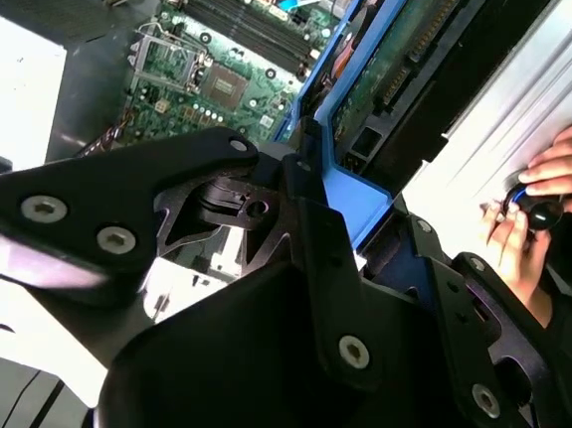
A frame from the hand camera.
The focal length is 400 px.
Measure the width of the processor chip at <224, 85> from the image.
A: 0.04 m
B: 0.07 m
A
